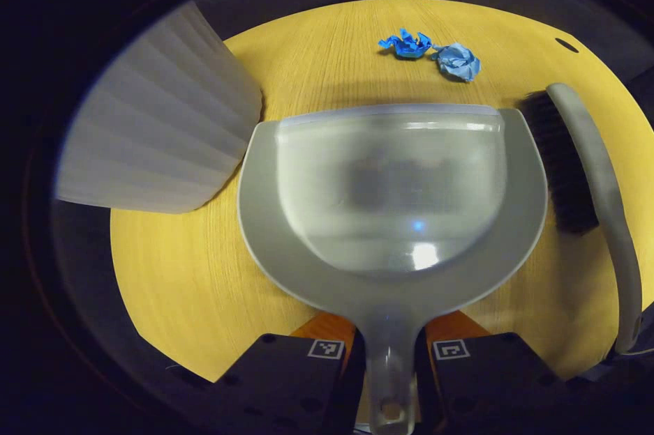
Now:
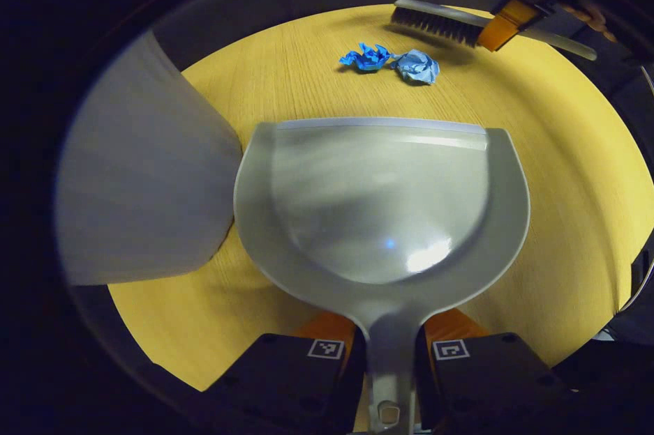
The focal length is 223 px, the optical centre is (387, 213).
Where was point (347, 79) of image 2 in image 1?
[383, 63]
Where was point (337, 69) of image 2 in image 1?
[377, 51]
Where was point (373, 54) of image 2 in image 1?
[413, 41]
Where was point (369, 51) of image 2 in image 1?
[408, 38]
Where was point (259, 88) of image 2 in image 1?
[299, 59]
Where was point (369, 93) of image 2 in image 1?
[400, 79]
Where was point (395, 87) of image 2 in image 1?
[428, 78]
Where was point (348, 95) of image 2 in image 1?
[378, 78]
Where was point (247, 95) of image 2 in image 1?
[286, 63]
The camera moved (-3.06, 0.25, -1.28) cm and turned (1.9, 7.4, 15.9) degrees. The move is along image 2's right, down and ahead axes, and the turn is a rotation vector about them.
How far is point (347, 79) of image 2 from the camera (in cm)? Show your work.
Match in image 1: (383, 63)
Lens distortion: too large to triangulate
Estimated depth ≈ 18.4 cm
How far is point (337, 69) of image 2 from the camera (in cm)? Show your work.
Match in image 1: (377, 51)
Lens distortion: too large to triangulate
Estimated depth ≈ 18.6 cm
